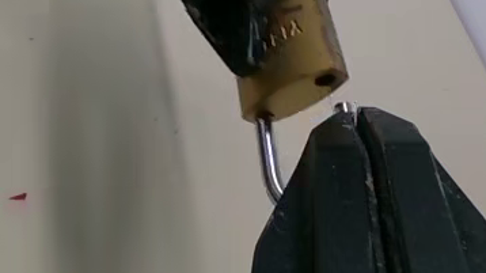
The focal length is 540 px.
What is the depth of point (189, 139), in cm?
27.1
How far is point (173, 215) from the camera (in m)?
0.240
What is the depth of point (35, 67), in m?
0.234
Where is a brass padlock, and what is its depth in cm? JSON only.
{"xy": [302, 71], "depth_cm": 11.0}
